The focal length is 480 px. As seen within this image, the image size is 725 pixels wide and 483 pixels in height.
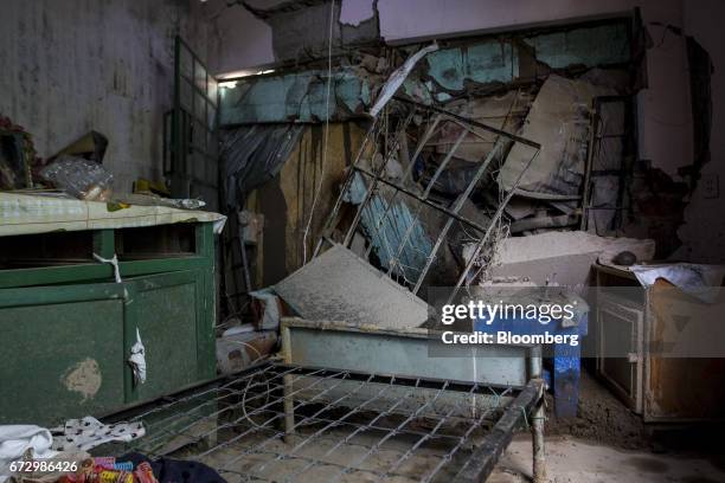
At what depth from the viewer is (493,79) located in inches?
199

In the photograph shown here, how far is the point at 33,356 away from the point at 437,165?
3990 mm

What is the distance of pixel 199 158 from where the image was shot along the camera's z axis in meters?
5.32

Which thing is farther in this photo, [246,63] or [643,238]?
[246,63]

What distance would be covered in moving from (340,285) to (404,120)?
219 cm

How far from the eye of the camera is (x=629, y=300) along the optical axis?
3.53 metres

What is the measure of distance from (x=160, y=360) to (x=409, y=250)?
267 cm

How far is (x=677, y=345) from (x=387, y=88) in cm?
337

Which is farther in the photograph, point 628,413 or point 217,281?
point 217,281

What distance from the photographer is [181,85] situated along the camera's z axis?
16.1 feet

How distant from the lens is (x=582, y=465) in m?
2.99

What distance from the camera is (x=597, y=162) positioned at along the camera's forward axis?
4797 mm

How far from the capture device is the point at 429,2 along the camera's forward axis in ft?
17.0

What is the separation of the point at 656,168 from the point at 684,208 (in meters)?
0.45

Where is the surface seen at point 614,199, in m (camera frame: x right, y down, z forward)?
(2.49, -0.42, 4.75)

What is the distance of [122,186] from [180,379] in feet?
8.75

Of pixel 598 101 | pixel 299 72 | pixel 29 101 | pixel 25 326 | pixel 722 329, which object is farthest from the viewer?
pixel 299 72

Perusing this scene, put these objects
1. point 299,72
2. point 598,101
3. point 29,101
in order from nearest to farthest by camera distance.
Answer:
point 29,101 < point 598,101 < point 299,72

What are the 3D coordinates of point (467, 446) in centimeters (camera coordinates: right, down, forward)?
(73, 142, 333)

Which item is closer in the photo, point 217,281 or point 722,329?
point 722,329

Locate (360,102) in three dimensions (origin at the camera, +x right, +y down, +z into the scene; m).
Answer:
(-0.02, -1.55, 5.35)

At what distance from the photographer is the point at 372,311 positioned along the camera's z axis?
12.2 ft

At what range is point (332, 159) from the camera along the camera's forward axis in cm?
557
